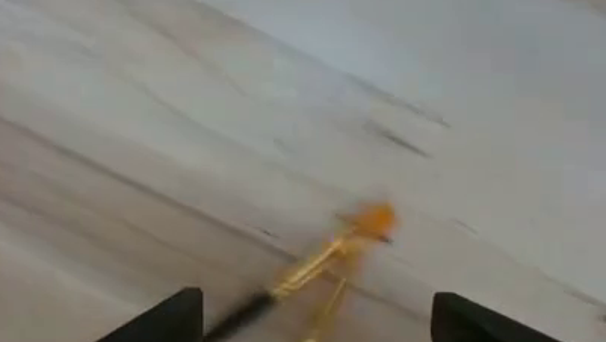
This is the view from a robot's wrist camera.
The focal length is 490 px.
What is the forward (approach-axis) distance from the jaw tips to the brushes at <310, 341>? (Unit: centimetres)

2.9 cm ahead.

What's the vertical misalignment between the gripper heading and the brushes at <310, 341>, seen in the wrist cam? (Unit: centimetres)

Move 2.7 cm down.

